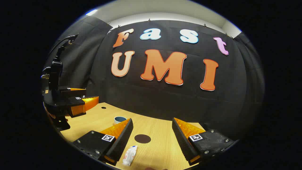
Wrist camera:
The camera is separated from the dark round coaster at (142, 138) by 0.34m.
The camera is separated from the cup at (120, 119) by 0.40m.
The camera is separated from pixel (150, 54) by 0.60m.
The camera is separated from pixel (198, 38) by 0.46m.
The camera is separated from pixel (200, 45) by 0.46m.
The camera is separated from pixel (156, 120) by 0.63m.
